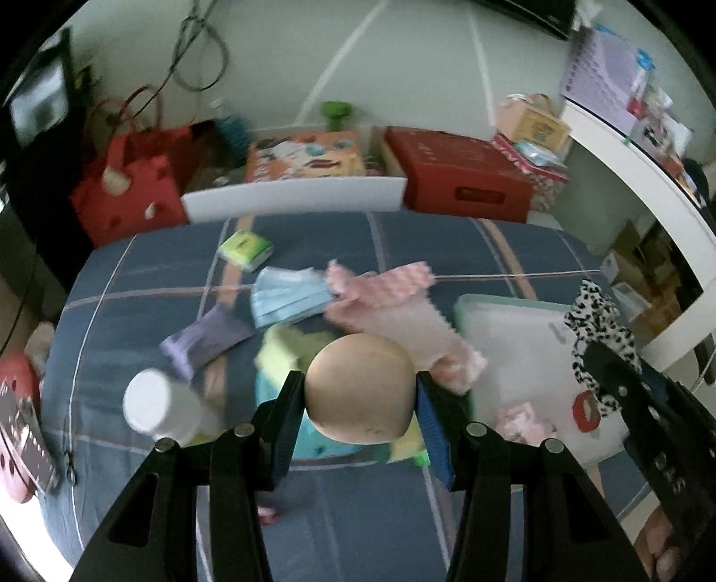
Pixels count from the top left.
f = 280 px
Let's figure out how wide the soft doll at (360, 389) is.

About 4.5cm across.

dist the bed at (134, 278) to the soft doll at (360, 389)?

About 41.5cm.

What's the distance to the soft doll at (360, 389) from the camera position?

Approximately 10.6cm.

Depth of the bed at (134, 278) from the viewer?

It's 32.1cm away.

